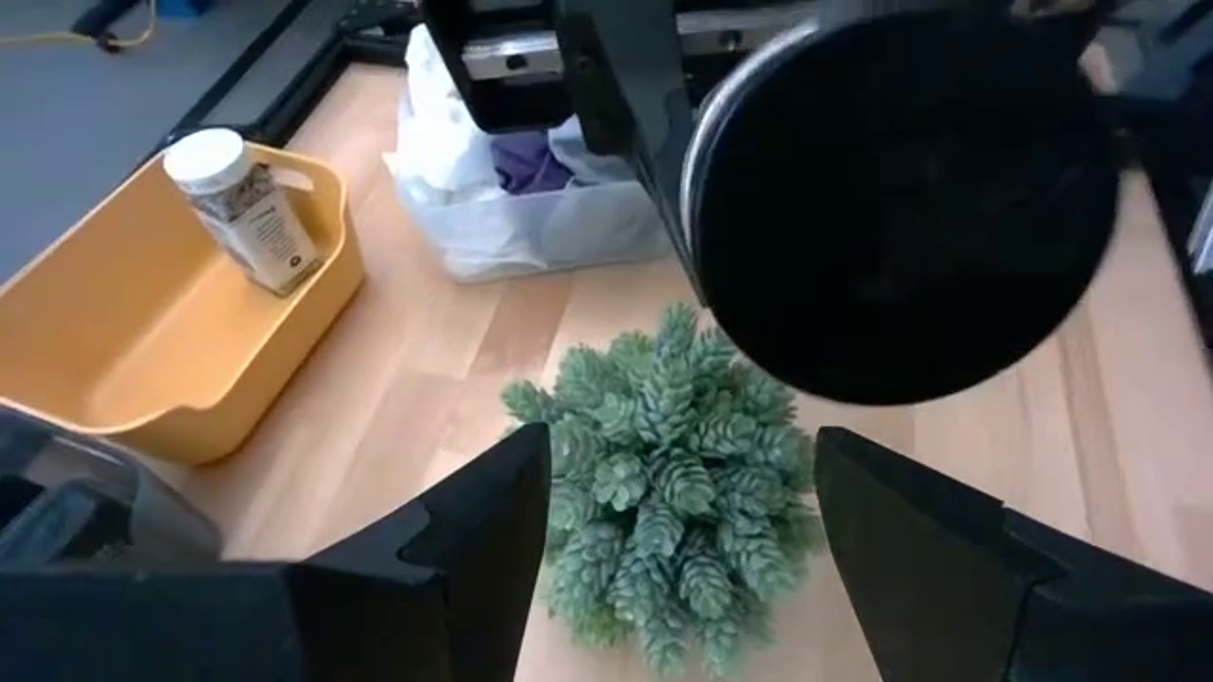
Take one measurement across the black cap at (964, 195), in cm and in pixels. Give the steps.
True size ≈ 4.3 cm
Edges: (685, 249), (1118, 166)
Apparent size = sqrt((1118 - 685)^2 + (249 - 166)^2) = 441 px
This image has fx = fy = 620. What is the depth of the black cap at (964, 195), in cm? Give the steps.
Distance from the camera = focal length * true size / apparent size = 620 * 4.3 / 441 = 6.0 cm
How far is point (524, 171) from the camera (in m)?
0.39
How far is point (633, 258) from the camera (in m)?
0.45
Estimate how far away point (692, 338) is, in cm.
27.1
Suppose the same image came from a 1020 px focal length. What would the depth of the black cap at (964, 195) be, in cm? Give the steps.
Distance from the camera = focal length * true size / apparent size = 1020 * 4.3 / 441 = 9.9 cm
